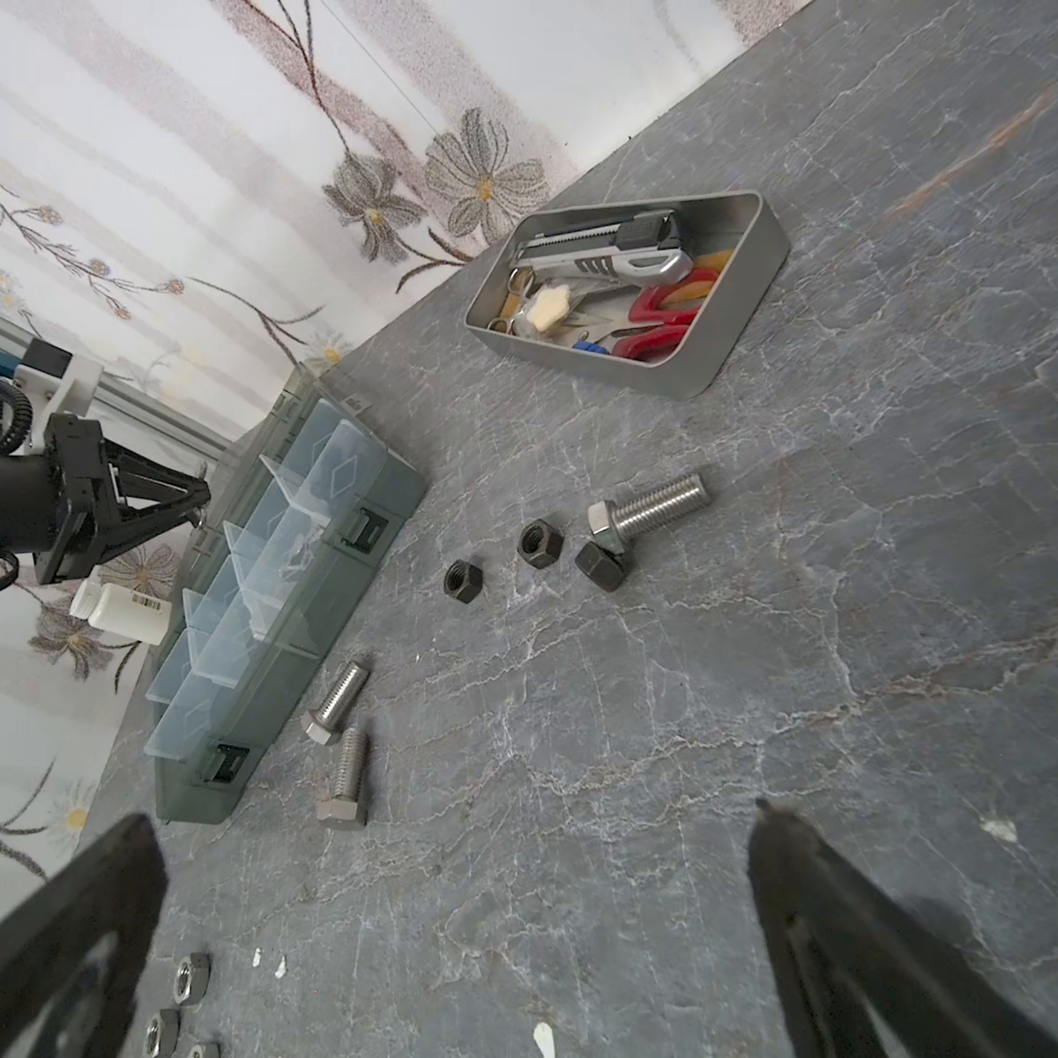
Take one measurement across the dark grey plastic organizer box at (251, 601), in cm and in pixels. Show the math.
Physical size ≈ 30.0 cm
Opposite edges: (154, 764), (359, 423)
Apparent size = √((359 − 154)² + (764 − 423)²) = 398 px
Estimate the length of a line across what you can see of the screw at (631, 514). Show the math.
Physical size ≈ 5.0 cm
Opposite edges: (592, 537), (699, 477)
Apparent size = √((699 − 592)² + (537 − 477)²) = 123 px
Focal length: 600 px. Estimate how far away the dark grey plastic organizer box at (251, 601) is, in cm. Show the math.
Distance from the camera = focal length × physical size ÷ apparent size = 600 × 30.0 ÷ 398 = 45.2 cm
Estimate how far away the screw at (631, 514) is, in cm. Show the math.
Distance from the camera = focal length × physical size ÷ apparent size = 600 × 5.0 ÷ 123 = 24.4 cm
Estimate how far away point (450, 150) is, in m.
0.490
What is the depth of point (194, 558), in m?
0.775
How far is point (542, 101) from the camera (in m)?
0.445
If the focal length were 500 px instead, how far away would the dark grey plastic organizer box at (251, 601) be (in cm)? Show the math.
Distance from the camera = focal length × physical size ÷ apparent size = 500 × 30.0 ÷ 398 = 37.7 cm
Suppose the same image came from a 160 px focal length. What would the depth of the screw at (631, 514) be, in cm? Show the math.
Distance from the camera = focal length × physical size ÷ apparent size = 160 × 5.0 ÷ 123 = 6.5 cm
